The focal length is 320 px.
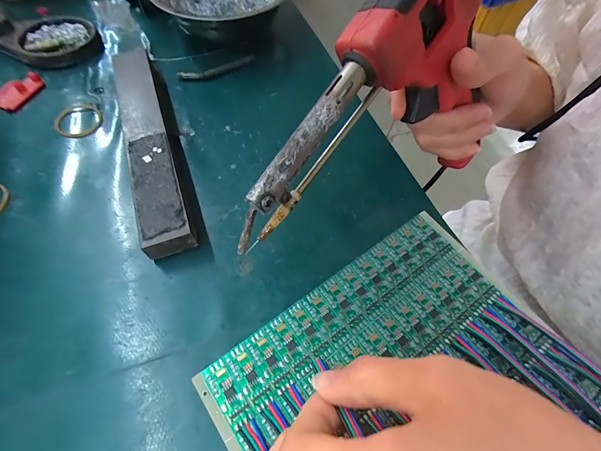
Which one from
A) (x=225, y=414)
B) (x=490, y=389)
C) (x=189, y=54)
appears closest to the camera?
(x=490, y=389)

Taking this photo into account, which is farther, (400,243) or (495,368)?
(400,243)

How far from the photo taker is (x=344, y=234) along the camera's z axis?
0.676 ft

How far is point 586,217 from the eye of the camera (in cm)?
21.5

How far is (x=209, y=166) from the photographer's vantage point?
229mm

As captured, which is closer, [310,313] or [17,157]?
[310,313]

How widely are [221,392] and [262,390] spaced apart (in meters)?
0.019

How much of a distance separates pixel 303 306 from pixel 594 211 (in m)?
0.200

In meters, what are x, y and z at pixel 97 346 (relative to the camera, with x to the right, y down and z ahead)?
(-0.106, 0.063, 0.168)

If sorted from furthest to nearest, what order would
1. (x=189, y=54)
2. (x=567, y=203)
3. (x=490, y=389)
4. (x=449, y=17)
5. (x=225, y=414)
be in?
(x=189, y=54) → (x=567, y=203) → (x=449, y=17) → (x=225, y=414) → (x=490, y=389)

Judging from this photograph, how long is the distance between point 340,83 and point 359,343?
0.131 m

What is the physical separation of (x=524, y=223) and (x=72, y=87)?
40.3 centimetres

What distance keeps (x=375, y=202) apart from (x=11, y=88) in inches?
12.16

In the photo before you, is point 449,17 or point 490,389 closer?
point 490,389

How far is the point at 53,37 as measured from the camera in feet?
0.973

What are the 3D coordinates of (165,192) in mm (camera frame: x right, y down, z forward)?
(-81, -20, 192)

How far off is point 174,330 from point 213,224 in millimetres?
67

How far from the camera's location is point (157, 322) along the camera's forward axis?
0.174 meters

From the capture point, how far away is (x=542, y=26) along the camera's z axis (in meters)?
0.296

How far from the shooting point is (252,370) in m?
0.160

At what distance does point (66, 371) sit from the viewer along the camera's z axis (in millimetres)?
162

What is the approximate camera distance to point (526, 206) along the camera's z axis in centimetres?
27.5

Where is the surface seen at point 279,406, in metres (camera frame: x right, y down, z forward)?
(-0.010, 0.086, 0.153)
